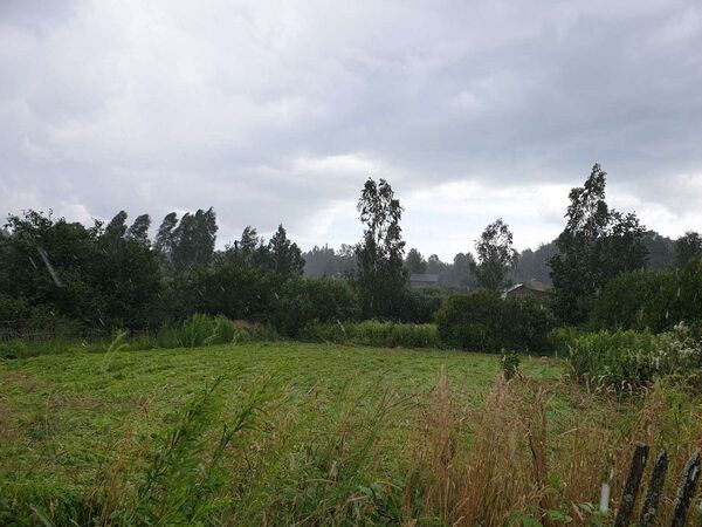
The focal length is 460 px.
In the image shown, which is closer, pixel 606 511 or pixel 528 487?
pixel 606 511

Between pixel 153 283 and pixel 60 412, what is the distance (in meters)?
12.8

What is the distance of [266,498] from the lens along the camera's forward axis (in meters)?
2.04

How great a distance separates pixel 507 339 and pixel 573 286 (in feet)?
12.3

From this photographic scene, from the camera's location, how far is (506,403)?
2376 millimetres

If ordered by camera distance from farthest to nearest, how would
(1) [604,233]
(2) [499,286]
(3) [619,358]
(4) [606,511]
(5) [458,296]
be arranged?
(2) [499,286] > (1) [604,233] > (5) [458,296] > (3) [619,358] > (4) [606,511]

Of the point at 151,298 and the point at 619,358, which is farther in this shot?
the point at 151,298

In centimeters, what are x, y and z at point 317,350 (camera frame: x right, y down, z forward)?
(-85, 223, 1167)

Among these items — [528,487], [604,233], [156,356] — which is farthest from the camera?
[604,233]

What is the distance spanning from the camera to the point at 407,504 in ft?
7.02

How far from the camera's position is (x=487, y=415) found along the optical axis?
229 centimetres

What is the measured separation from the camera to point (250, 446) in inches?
86.1

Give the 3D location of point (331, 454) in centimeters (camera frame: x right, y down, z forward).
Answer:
(-11, 107, 254)

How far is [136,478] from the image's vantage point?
2368mm

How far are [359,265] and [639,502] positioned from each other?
18.9 metres

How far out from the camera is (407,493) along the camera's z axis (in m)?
2.19

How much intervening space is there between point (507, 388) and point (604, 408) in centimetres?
104

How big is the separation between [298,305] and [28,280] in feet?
25.9

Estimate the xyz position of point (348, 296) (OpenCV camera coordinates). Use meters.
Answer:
(-0.11, 1.24, 16.89)

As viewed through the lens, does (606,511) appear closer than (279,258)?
Yes

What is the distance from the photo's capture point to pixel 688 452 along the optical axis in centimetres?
254

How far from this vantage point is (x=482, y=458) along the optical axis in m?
2.19

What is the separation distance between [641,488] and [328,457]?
163 centimetres
